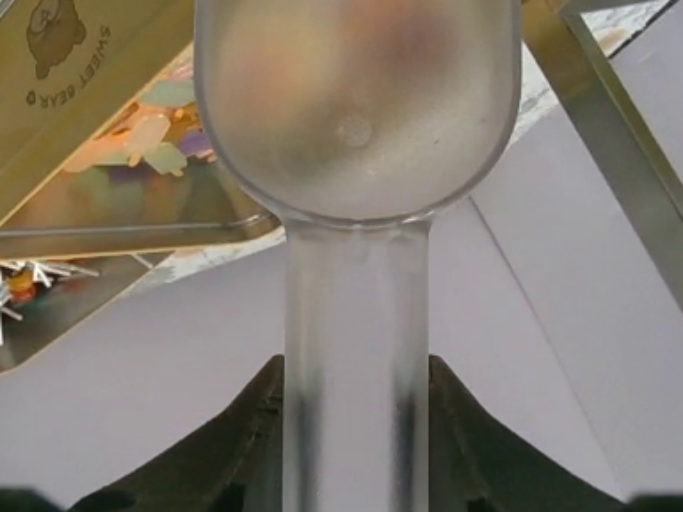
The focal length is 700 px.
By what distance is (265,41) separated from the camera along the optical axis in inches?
3.70

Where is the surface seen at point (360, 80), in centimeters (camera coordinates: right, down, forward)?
(0.3, -2.3, 9.4)

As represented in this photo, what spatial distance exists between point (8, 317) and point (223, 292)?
0.259 metres

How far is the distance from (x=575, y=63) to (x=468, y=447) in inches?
7.32

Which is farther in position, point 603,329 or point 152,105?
point 603,329

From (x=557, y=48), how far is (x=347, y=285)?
177mm

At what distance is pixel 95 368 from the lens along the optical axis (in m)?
0.618

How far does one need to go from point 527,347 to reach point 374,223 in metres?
0.723

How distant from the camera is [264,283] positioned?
0.698 m

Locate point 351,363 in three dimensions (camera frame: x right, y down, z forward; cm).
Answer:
(0.2, 1.6, 10.5)

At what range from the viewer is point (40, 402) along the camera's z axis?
0.594 meters

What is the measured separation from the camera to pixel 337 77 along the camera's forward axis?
9.4 cm

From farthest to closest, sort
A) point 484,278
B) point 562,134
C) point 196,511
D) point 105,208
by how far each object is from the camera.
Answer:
point 484,278 → point 562,134 → point 105,208 → point 196,511

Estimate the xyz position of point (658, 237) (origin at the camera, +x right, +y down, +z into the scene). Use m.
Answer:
(0.108, -0.006, 0.233)

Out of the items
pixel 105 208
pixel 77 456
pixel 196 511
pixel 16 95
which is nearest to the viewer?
pixel 196 511

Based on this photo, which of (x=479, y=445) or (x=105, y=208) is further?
(x=105, y=208)

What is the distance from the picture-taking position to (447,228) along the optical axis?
80.4 cm

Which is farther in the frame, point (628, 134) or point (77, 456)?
point (77, 456)

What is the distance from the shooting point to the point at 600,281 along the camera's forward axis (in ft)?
2.301

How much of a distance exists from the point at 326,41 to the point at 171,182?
292 mm

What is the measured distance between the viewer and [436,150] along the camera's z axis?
9.6 centimetres

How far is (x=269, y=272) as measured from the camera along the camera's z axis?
705 mm

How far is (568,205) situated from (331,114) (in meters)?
0.660
